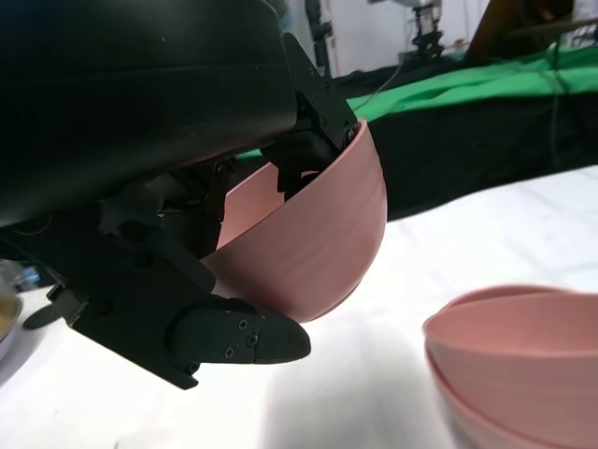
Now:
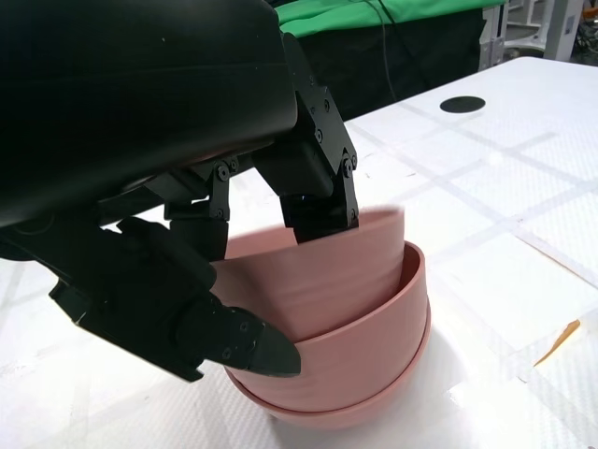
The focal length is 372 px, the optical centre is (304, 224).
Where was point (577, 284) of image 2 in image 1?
out of view
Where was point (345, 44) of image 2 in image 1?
[511, 111]
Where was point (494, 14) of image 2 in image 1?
out of view
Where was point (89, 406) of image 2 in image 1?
[273, 397]
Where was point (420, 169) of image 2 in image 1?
out of view
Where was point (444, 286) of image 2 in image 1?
out of view
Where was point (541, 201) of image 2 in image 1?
out of view
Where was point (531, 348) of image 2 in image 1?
out of view
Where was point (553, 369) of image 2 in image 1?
out of view
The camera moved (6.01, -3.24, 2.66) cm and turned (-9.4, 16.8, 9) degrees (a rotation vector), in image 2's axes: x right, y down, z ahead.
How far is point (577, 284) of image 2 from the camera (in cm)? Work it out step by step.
Match in image 1: out of view, so can't triangulate
Depth by eye ≈ 24.9 cm
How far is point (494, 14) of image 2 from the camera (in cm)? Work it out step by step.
Match in image 1: out of view, so can't triangulate
Depth by eye ≈ 86.8 cm
